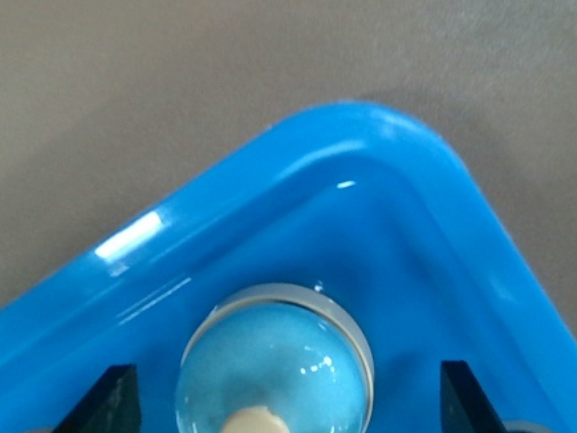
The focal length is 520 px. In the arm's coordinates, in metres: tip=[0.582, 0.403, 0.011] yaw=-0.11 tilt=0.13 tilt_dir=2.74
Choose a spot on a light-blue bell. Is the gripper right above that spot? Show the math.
Light-blue bell: pixel (276, 396)
Spot straight below the gripper: (288, 372)
Gap right in the picture ≈ 0.001 m
Gap up in the picture ≈ 0.004 m
Picture right, in the arm's axes = (cos(yaw), sin(yaw)) = (cos(-0.11), sin(-0.11)) = (0.994, -0.110)
Picture up, in the arm's axes = (-sin(yaw), cos(yaw)) = (0.110, 0.994)
Move = gap right · picture right + gap up · picture up = 0.001 · (0.994, -0.110) + 0.004 · (0.110, 0.994) = (0.001, 0.004) m
New position = tip + move = (0.582, 0.403) + (0.001, 0.004) = (0.583, 0.407) m
Distance to move = √(0.001² + 0.004²) = 0.004 m
Lined up (within 0.02 m)? 0.004 < 0.02, so yes
